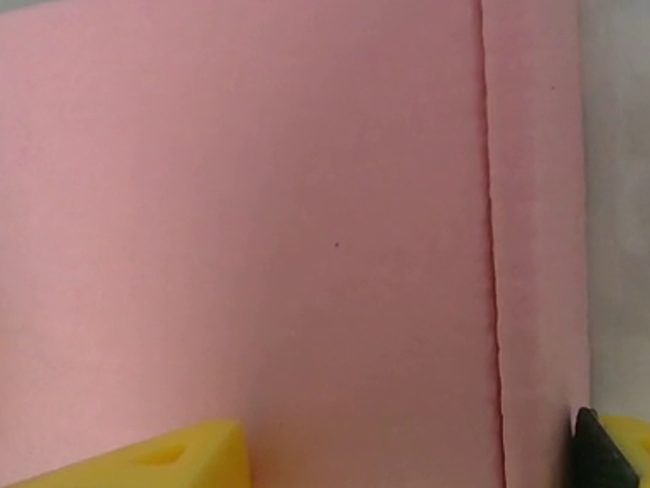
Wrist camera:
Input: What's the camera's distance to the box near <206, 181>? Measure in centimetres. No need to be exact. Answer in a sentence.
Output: The box near <206, 181> is at a depth of 9 centimeters.
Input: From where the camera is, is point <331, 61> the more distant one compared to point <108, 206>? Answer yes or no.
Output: No.
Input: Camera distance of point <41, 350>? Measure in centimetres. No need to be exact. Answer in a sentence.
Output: In this image, the depth of point <41, 350> is roughly 12 centimeters.
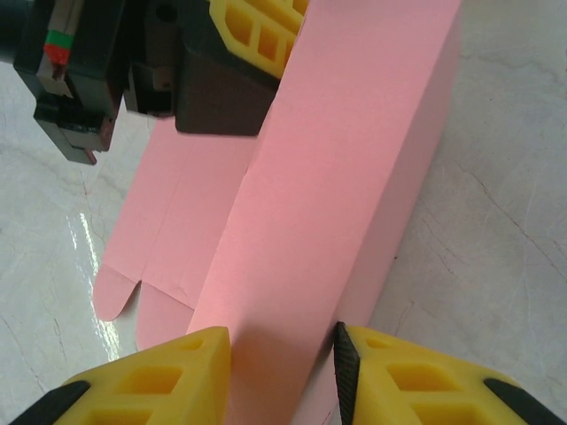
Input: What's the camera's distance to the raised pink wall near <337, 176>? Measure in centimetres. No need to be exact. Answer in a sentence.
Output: The raised pink wall near <337, 176> is at a depth of 9 centimeters.
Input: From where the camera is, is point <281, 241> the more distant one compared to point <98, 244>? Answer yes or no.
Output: No.
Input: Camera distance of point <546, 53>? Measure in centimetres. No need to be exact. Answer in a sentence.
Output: In this image, the depth of point <546, 53> is roughly 17 centimeters.
